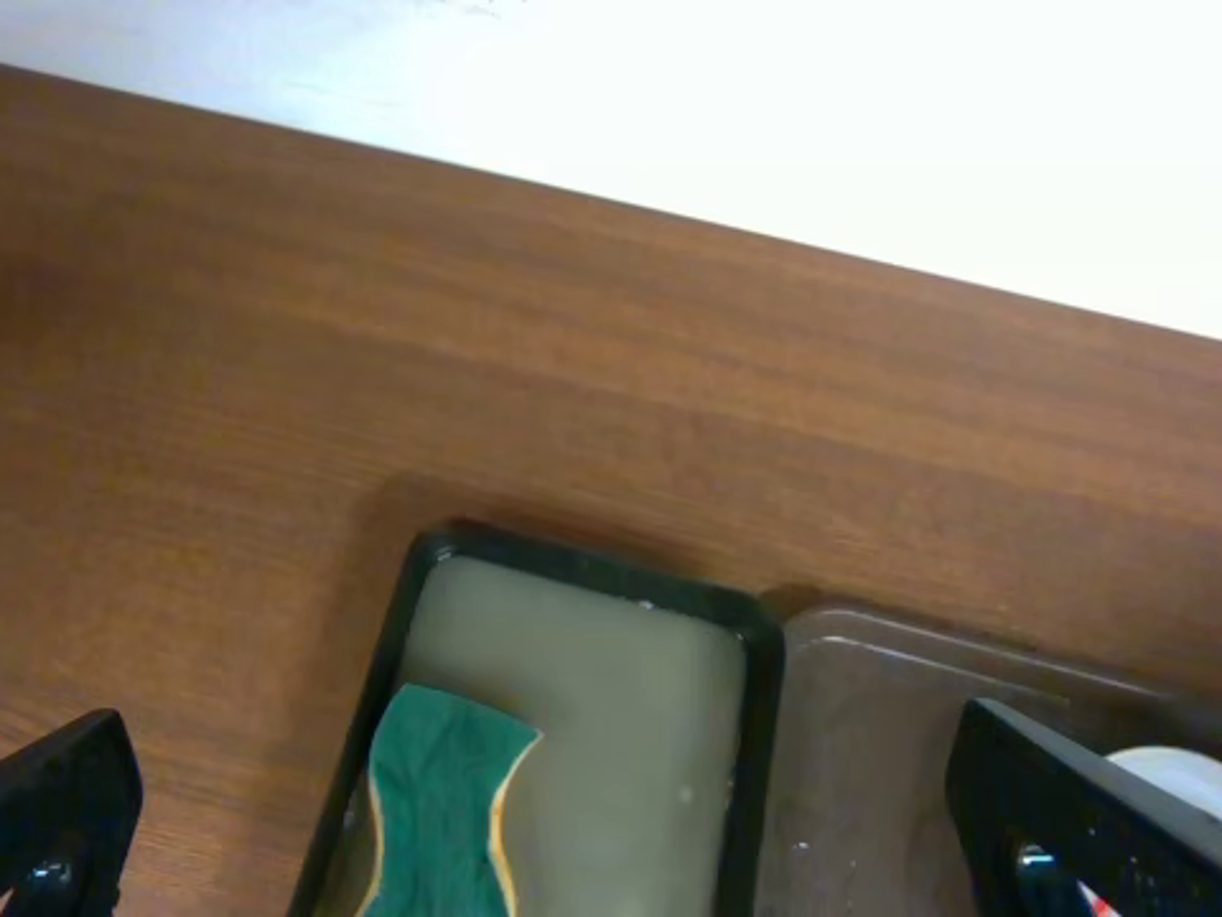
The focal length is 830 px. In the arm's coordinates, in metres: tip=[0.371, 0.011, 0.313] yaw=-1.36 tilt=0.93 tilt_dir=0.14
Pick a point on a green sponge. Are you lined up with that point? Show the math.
Green sponge: pixel (449, 747)
Going straight down, the gripper lands at: (481, 847)
Gap right in the picture ≈ -0.016 m
Gap up in the picture ≈ 0.041 m
Picture right, in the arm's axes = (cos(yaw), sin(yaw)) = (cos(-1.36), sin(-1.36)) = (0.209, -0.978)
Picture up, in the arm's axes = (-sin(yaw), cos(yaw)) = (0.978, 0.209)
Move = gap right × picture right + gap up × picture up = -0.016 × (0.209, -0.978) + 0.041 × (0.978, 0.209) = (0.037, 0.024) m
Target = tip + move = (0.371, 0.011) + (0.037, 0.024) = (0.408, 0.035) m
Length of the move = √(0.037² + 0.024²) = 0.044 m
Lined up (within 0.02 m)? 0.044 ≥ 0.02, so no
